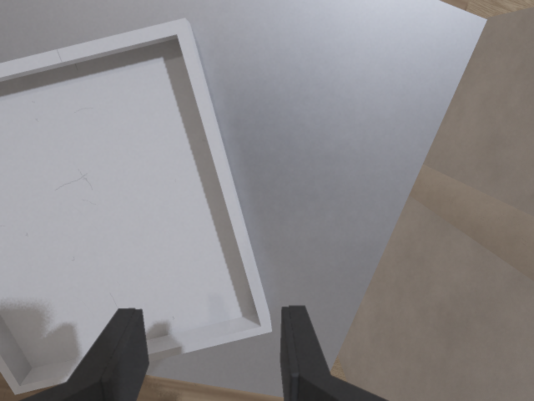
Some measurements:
What's the distance between the gripper's fingertips and the tray @ (117, 205)? Give it in cm. Leave out the unit.
8.4
Lateral offset, tool tip to the surface at (398, 150)? Give it in cm. Leave out the unit. Positive means left.
-7.5
For the next grasp on the surface at (259, 374), shift left or shift right?
right
